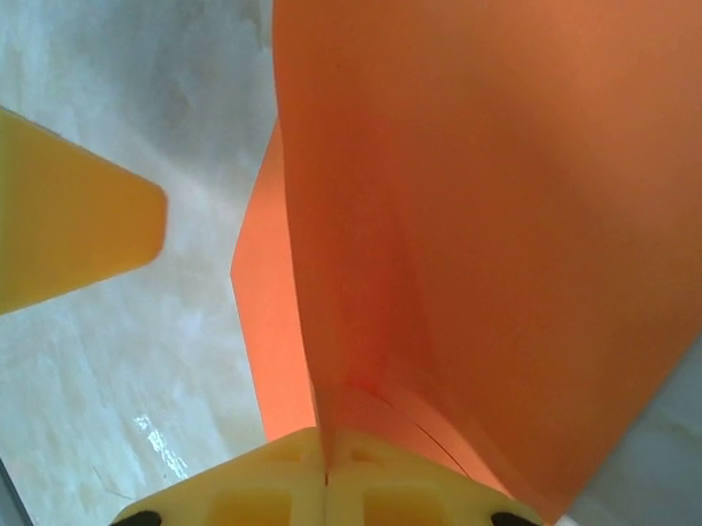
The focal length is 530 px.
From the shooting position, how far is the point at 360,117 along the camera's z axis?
11.0cm

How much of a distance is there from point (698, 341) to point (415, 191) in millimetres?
52

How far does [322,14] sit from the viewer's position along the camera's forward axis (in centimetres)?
11.3

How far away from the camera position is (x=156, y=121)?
15.7cm

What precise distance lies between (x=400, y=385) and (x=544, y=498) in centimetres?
3.2

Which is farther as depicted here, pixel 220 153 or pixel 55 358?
pixel 55 358

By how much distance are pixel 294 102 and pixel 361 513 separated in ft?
0.292

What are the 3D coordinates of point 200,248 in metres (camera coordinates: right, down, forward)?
(-0.043, -0.004, 0.150)

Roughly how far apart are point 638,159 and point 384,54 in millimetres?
51

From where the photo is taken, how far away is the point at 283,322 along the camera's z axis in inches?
5.16

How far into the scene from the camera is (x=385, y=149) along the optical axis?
0.106 meters

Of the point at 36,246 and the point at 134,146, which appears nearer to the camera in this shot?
the point at 36,246

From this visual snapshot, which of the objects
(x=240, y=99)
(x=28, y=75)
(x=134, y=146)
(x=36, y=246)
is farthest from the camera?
(x=28, y=75)

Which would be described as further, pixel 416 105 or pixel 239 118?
pixel 239 118

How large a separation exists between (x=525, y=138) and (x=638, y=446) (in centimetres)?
5.2

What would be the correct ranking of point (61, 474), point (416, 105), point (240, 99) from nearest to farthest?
point (416, 105), point (240, 99), point (61, 474)

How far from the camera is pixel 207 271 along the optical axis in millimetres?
149

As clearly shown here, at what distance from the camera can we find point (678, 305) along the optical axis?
0.257ft

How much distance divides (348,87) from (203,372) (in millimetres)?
93

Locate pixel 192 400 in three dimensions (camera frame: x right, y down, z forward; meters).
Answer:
(-0.049, 0.042, 0.160)

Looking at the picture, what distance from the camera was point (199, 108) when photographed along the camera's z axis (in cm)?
14.4

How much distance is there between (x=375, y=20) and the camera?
10.5 cm

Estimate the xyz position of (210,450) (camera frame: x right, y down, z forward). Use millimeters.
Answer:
(-42, 56, 157)
